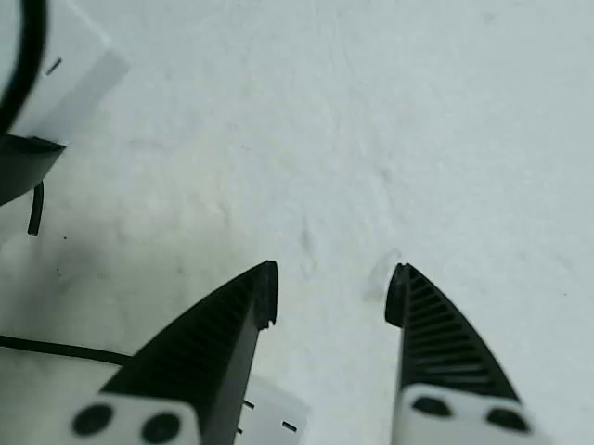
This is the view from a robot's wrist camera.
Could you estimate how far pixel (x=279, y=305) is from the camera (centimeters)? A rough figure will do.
~22 centimeters.
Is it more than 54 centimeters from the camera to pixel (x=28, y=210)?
No.
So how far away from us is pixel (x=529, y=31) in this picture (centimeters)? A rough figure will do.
~25 centimeters.
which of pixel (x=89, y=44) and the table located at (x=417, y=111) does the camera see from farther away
The table located at (x=417, y=111).
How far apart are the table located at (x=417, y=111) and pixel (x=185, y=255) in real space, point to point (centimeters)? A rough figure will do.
~15 centimeters.
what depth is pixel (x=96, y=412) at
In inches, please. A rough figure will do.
~3 inches.
